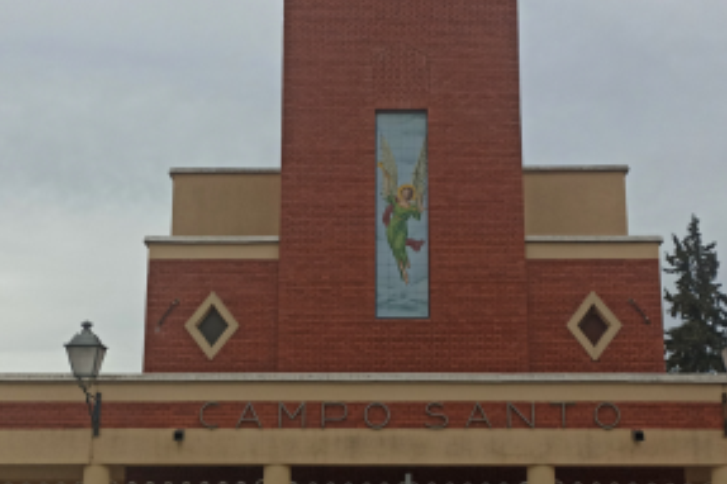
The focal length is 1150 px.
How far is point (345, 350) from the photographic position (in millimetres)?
17829

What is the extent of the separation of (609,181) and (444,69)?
152 inches

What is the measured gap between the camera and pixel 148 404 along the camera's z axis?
15027mm

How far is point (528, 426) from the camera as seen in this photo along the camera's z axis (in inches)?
581

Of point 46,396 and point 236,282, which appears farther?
point 236,282

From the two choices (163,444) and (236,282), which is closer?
(163,444)

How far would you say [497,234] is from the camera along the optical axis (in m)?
18.2

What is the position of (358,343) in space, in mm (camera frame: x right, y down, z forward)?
(-76, 1567, 17856)

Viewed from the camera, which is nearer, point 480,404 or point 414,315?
point 480,404

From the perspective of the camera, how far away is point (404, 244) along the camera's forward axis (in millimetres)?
18250

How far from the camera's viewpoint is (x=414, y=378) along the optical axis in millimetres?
15016

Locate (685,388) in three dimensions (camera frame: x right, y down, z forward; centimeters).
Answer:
(416, 190, 1487)

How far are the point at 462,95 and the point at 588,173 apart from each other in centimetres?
317

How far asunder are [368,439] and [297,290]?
3836mm

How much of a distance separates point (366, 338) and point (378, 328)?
25cm

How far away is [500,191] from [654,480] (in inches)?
201

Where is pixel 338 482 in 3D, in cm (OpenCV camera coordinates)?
(-38, 364, 1750)

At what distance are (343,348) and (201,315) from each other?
264 centimetres

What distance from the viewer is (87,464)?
14.9 meters

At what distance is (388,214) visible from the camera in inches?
723

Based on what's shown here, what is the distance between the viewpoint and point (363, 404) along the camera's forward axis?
15.1 meters
